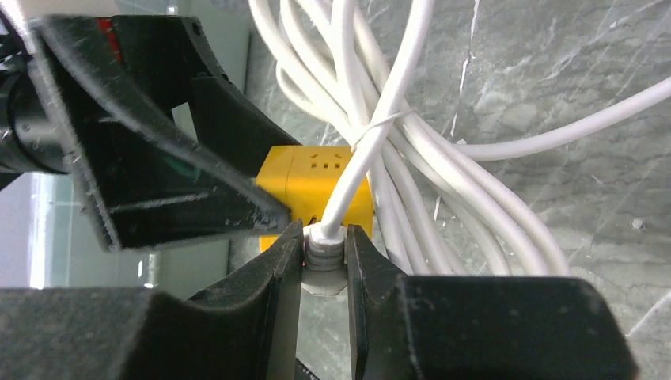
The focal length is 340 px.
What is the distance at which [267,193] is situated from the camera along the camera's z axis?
0.537ft

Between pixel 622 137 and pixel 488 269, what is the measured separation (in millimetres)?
109

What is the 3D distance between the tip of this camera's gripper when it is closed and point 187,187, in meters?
0.070

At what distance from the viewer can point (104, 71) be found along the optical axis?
132 millimetres

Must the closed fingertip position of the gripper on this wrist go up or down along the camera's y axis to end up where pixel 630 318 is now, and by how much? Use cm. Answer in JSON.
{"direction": "down", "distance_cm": 5.0}

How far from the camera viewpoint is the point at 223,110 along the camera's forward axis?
213 mm

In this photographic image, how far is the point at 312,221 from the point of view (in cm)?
16.9

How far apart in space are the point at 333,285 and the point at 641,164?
172 millimetres

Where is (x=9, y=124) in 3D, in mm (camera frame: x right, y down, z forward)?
(-162, -31, 166)

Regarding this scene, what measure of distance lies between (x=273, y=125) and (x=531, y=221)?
156mm

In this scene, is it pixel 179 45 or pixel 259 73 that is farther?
pixel 259 73

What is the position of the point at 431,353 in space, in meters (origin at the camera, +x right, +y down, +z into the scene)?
(0.009, 0.016, 0.033)

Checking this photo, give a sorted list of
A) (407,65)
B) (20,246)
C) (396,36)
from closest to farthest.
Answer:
(407,65), (396,36), (20,246)

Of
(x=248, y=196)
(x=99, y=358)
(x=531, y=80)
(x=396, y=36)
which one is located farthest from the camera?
(x=396, y=36)

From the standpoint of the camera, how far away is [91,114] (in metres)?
0.140

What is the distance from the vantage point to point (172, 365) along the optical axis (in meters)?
0.041

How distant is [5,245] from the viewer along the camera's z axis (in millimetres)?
495

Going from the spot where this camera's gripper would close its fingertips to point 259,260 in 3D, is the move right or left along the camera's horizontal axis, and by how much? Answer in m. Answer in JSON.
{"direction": "left", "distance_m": 0.018}

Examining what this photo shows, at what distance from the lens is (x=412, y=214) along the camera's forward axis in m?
0.134

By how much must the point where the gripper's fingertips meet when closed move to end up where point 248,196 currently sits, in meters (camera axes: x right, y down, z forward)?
(-0.037, -0.015, 0.010)

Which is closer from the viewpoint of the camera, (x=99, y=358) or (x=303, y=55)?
(x=99, y=358)

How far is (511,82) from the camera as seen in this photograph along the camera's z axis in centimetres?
22.6

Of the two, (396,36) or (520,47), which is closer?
(520,47)

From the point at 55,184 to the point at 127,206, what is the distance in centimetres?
28.2

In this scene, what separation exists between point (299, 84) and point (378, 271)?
0.079m

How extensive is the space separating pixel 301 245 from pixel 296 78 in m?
0.065

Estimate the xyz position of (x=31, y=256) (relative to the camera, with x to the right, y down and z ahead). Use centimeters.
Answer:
(-33.6, 7.3, 36.7)
